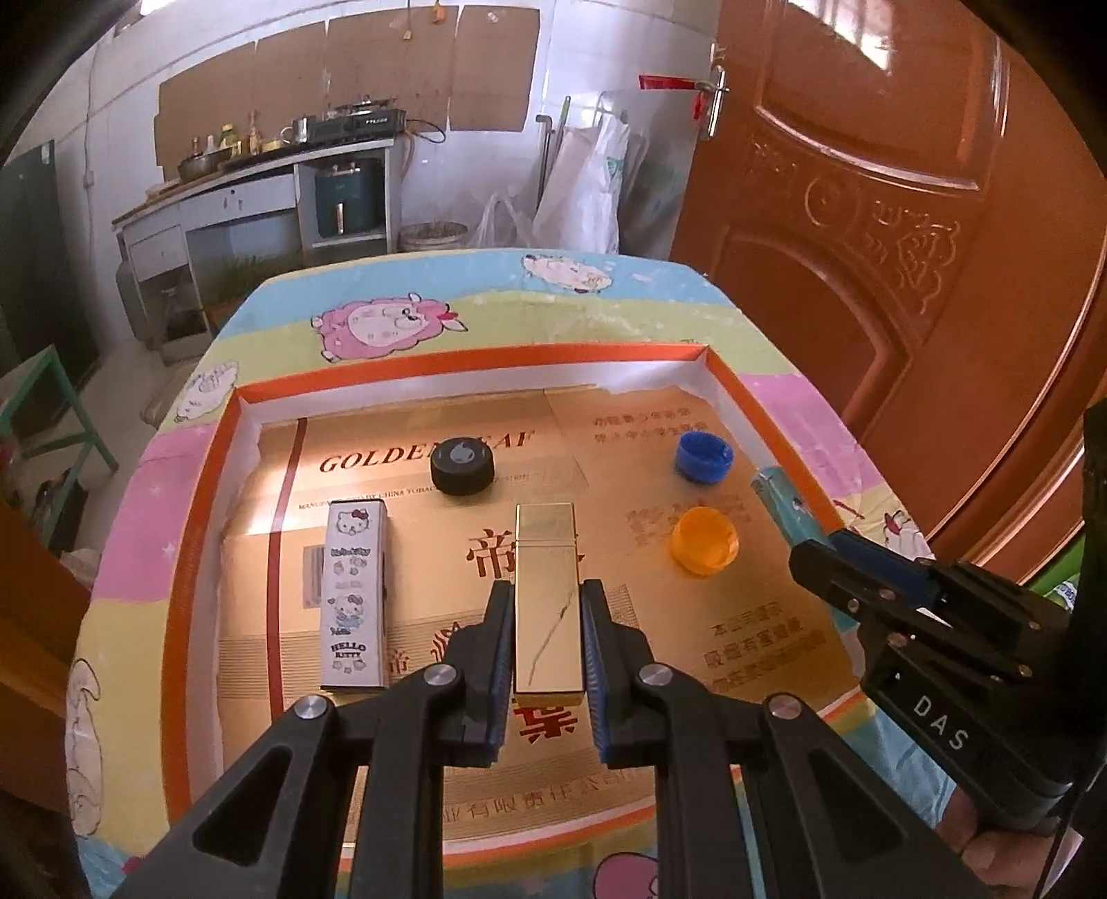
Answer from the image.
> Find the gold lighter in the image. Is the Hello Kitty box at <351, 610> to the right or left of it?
left
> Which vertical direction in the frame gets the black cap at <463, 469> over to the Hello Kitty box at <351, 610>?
down
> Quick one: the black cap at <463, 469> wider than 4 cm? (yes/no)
no
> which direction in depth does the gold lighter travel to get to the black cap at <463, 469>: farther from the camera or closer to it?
farther
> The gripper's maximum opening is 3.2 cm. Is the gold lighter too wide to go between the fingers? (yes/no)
no
